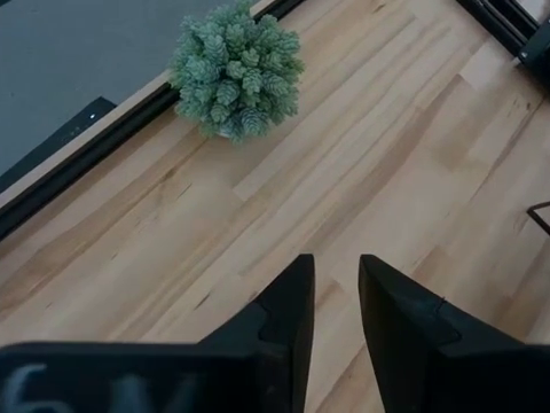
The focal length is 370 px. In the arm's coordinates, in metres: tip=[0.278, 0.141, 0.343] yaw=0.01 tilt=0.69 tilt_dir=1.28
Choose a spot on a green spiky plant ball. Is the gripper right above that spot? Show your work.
Green spiky plant ball: pixel (237, 68)
Spot straight below the gripper: (248, 314)
Gap right in the picture ~ -0.031 m
Gap up in the picture ~ 0.226 m
Picture right, in the arm's axes = (cos(yaw), sin(yaw)) = (cos(0.01), sin(0.01)) = (1.000, 0.010)
Picture up, in the arm's axes = (-sin(yaw), cos(yaw)) = (-0.010, 1.000)
Move = gap right * picture right + gap up * picture up = -0.031 * (1.000, 0.010) + 0.226 * (-0.010, 1.000) = (-0.033, 0.226) m
New position = tip + move = (0.278, 0.141) + (-0.033, 0.226) = (0.245, 0.367) m
Length of the move = sqrt((-0.033)**2 + 0.226**2) = 0.228 m
Lined up (within 0.02 m)? 0.228 >= 0.02, so no
